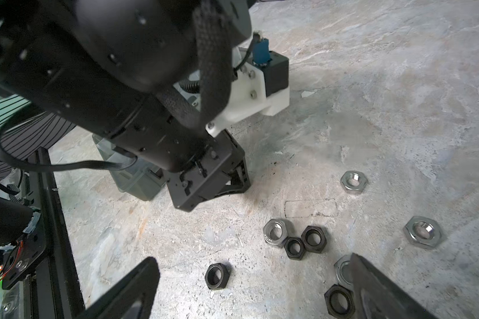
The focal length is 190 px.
Suppose the silver nut near 422,228 is centered in the frame; which way should the camera turn to center the black nut near 216,280 instead, right or left? left
In OpenGL-style texture coordinates with v = 0 at the bottom of the image, which has the smaller v, the silver nut near 422,228 or the black nut near 216,280? the black nut
